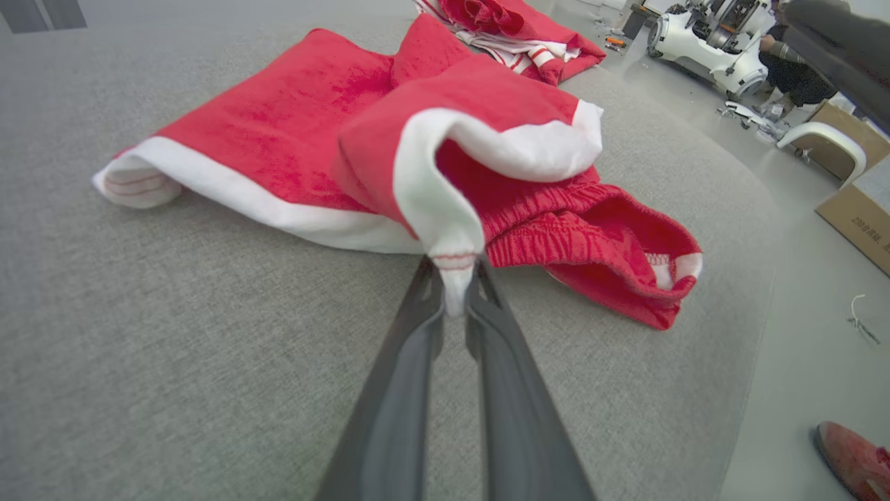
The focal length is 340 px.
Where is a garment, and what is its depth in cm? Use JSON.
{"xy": [320, 161], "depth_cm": 15.1}
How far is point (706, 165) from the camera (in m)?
0.365
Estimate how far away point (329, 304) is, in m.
0.131
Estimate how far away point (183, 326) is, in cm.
11.0
